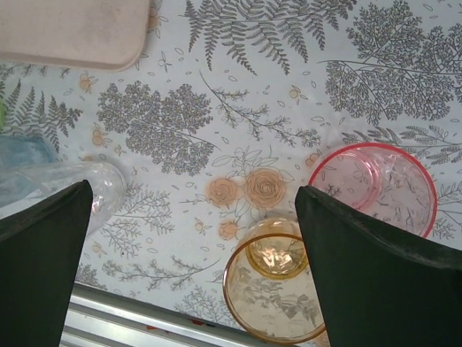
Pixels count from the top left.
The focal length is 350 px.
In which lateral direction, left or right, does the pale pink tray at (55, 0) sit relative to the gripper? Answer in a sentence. Horizontally, the pale pink tray at (55, 0) is offset from the gripper to the left.
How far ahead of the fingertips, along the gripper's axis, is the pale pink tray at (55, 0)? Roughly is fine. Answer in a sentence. Measured along the approach axis, the fingertips are short of the pale pink tray at (55, 0) by 27 cm.
